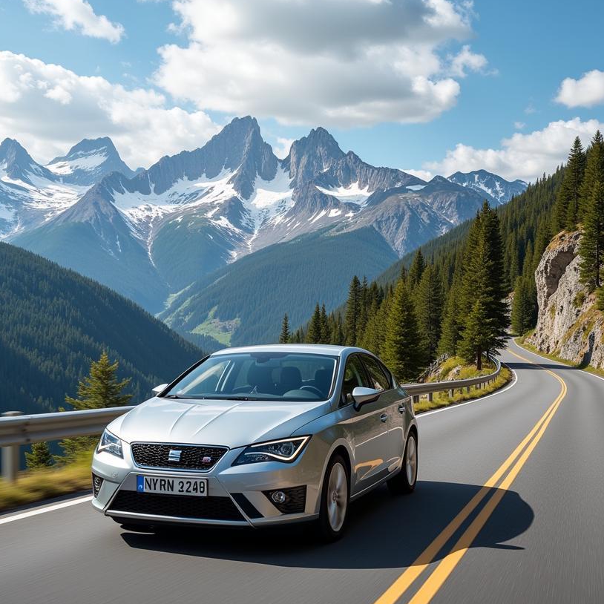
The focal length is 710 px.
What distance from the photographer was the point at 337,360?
6903mm

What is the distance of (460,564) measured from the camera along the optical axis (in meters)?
5.36

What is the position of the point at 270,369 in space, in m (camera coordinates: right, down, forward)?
(-0.30, 0.64, 6.76)

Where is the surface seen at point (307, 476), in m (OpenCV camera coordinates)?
(0.04, 1.29, 5.29)

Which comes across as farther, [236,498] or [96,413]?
[96,413]

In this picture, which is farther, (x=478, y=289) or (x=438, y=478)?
(x=478, y=289)

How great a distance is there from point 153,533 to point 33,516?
147cm

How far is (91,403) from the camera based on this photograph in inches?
1719

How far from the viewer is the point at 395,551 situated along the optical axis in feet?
18.6

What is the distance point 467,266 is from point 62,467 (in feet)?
206

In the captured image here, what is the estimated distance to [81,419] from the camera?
352 inches

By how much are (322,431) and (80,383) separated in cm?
4508

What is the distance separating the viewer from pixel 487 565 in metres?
5.37

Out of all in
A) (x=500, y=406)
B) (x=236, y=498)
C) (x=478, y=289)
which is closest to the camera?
(x=236, y=498)

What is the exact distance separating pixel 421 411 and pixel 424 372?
5948 cm

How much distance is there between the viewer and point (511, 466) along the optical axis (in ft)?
35.1

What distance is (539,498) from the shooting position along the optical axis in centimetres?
826

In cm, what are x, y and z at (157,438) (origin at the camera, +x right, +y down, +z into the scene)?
(-106, 101, 523)

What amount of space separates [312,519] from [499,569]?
4.73ft

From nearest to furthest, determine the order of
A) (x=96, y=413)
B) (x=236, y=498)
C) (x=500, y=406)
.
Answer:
(x=236, y=498)
(x=96, y=413)
(x=500, y=406)

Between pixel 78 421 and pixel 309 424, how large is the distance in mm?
4437

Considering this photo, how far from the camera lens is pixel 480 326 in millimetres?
61836

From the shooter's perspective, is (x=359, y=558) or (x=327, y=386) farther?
(x=327, y=386)
